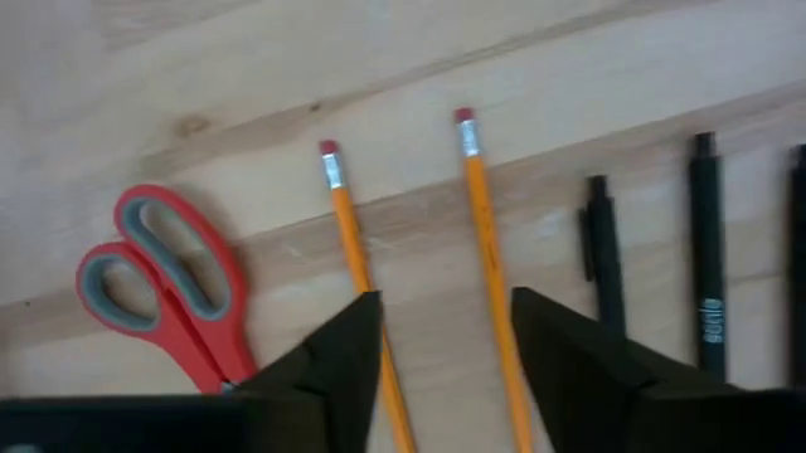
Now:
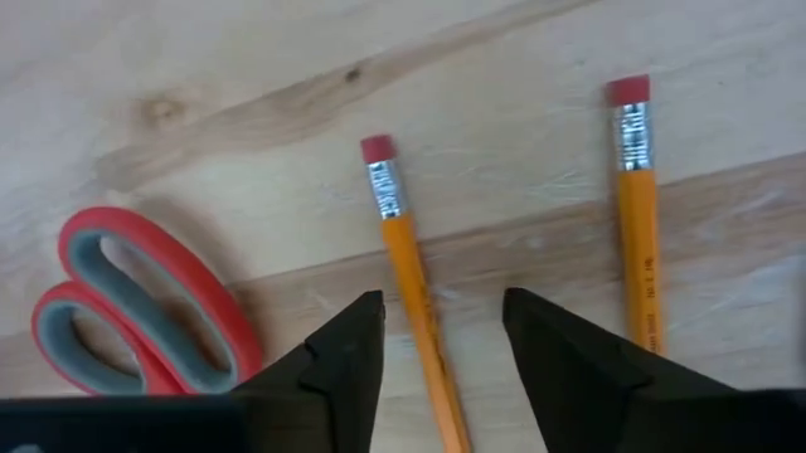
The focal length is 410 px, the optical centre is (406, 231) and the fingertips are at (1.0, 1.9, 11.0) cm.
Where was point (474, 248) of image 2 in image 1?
[388, 209]
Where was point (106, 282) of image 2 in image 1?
[145, 240]
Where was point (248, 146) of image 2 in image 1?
[248, 148]
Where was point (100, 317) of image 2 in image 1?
[132, 266]
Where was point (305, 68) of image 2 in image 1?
[284, 102]
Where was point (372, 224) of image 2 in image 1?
[324, 196]
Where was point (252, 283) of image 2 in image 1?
[245, 240]
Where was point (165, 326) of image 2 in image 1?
[183, 273]
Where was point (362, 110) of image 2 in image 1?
[319, 126]
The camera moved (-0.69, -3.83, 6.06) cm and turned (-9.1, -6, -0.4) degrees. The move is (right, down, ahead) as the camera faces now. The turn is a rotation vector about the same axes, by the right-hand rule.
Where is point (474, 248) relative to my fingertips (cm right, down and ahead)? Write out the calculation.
Match in image 1: (388, 209)
Lens distortion: small
Without the rotation = (388, 209) rotated by (9.1, 6, 0.4) degrees = (432, 142)
Parallax in y = 142 − 248 = -106 px
Pixels from centre = 142 − 231 = -89 px
Depth = (focal length × move down − pixels from centre × move ahead) / parallax = (410 × (-3.83) − (-89) × 6.06) / (-106) = (-1570.3 − (-539.34)) / (-106) = -1030.96 / (-106) = 9.7 cm
Right of the camera = (x − centre x) × depth / focal length = (474 − 406) × 9.7 / 410 = 1.6 cm
Down from the camera = (y − centre y) × depth / focal length = (248 − 231) × 9.7 / 410 = 0.4 cm
Offset = (right, down, depth) − fingertips = (1.6, 0.4, 9.7) − (1.0, 1.9, 11.0) = (0.6, -1.5, -1.3) cm
Between the fingers? no
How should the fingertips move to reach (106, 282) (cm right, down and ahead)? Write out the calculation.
Match in image 1: (145, 240)
Lens distortion: small
Without the rotation = (145, 240) rotated by (9.1, 6, 0.4) degrees = (200, 174)
Parallax in y = 174 − 282 = -108 px
Pixels from centre = 174 − 231 = -57 px
Depth = (focal length × move down − pixels from centre × move ahead) / parallax = (410 × (-3.83) − (-57) × 6.06) / (-108) = (-1570.3 − (-345.42)) / (-108) = -1224.88 / (-108) = 11.3 cm
Right of the camera = (x − centre x) × depth / focal length = (106 − 406) × 11.3 / 410 = -8.3 cm
Down from the camera = (y − centre y) × depth / focal length = (282 − 231) × 11.3 / 410 = 1.4 cm
Offset = (right, down, depth) − fingertips = (-8.3, 1.4, 11.3) − (1.0, 1.9, 11.0) = (-9.3, -0.5, 0.3) cm
Between the fingers? no
